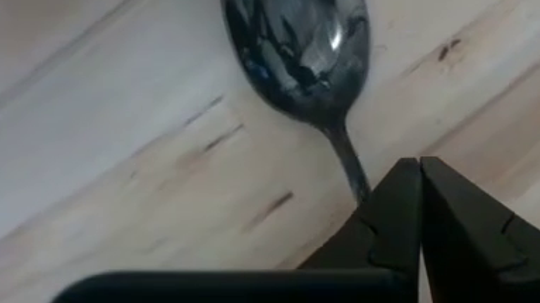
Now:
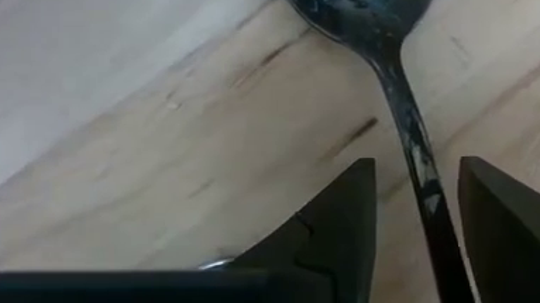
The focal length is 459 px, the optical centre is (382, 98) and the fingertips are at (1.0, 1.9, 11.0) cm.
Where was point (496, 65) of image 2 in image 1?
[390, 151]
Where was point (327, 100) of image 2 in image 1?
[254, 178]
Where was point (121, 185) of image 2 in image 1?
[89, 244]
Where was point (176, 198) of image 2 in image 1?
[133, 254]
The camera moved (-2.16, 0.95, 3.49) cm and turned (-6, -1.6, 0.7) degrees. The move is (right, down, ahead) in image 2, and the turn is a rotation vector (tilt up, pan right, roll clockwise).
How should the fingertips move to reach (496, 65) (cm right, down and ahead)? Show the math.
Same point in image 1: (390, 151)
Lens distortion: small
With the camera's turn undone = (390, 151) rotated by (6, 1.6, -0.7) degrees = (403, 103)
Shift in x = 403 - 496 = -93 px
Pixels from centre = 403 - 382 = 21 px
Depth = (focal length × move right - pixels from centre × move ahead) / shift = (459 × (-2.16) - 21 × 3.49) / (-93) = (-991.44 - 73.29) / (-93) = -1064.73 / (-93) = 11.4 cm
Right of the camera = (x - centre x) × depth / focal length = (496 - 382) × 11.4 / 459 = 2.8 cm
Down from the camera = (y - centre y) × depth / focal length = (65 - 98) × 11.4 / 459 = -0.8 cm
From the fingertips = (right, down, depth) - fingertips = (2.8, -0.8, 11.4) - (1.0, 1.9, 11.0) = (1.8, -2.7, 0.4) cm
Between the fingers? no
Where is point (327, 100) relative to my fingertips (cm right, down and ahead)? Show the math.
Same point in image 1: (254, 178)
Lens distortion: small
With the camera's turn undone = (254, 178) rotated by (6, 1.6, -0.7) degrees = (270, 130)
Shift in x = 270 - 327 = -57 px
Pixels from centre = 270 - 382 = -112 px
Depth = (focal length × move right - pixels from centre × move ahead) / shift = (459 × (-2.16) - (-112) × 3.49) / (-57) = (-991.44 - (-390.88)) / (-57) = -600.56 / (-57) = 10.5 cm
Right of the camera = (x - centre x) × depth / focal length = (327 - 382) × 10.5 / 459 = -1.3 cm
Down from the camera = (y - centre y) × depth / focal length = (100 - 98) × 10.5 / 459 = 0.0 cm
From the fingertips = (right, down, depth) - fingertips = (-1.3, 0.0, 10.5) - (1.0, 1.9, 11.0) = (-2.3, -1.9, -0.5) cm
Between the fingers? no
